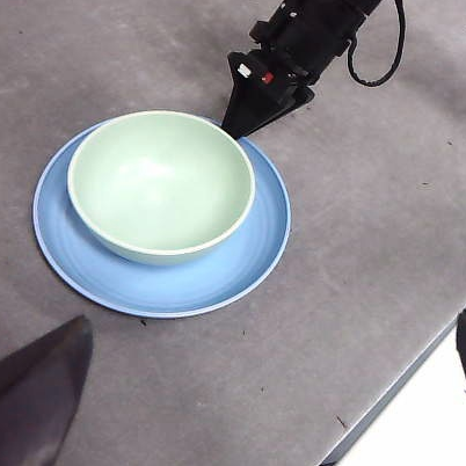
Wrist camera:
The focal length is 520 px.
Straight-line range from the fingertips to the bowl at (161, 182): 351 millimeters.
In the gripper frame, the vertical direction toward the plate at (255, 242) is down.
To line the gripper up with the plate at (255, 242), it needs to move 18 millimeters left.
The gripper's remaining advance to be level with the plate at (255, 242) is 292 millimeters.
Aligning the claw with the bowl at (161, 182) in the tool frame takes 101 millimeters left and 74 millimeters down.
